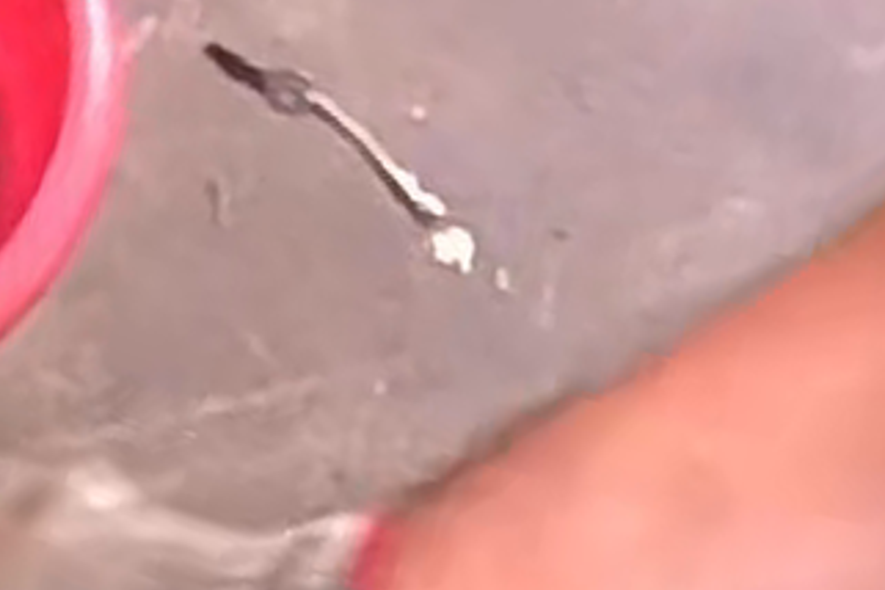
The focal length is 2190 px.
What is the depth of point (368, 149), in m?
0.587
